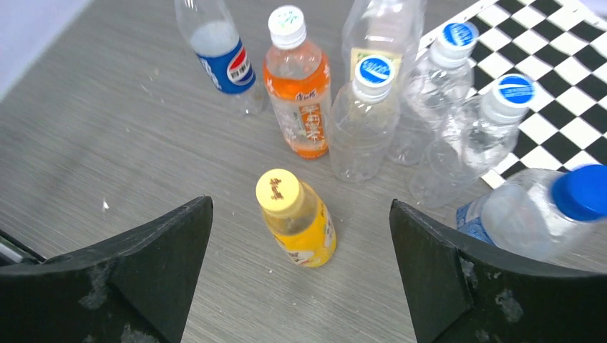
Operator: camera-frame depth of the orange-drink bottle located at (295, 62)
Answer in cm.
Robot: about 27.6 cm
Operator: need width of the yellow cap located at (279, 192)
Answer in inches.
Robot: about 1.3 in
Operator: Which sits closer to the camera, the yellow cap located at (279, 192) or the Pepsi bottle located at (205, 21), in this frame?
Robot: the yellow cap
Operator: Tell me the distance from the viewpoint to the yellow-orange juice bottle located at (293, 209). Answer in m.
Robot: about 0.207 m
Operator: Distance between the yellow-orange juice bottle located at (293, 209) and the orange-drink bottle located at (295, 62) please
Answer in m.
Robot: about 0.141 m
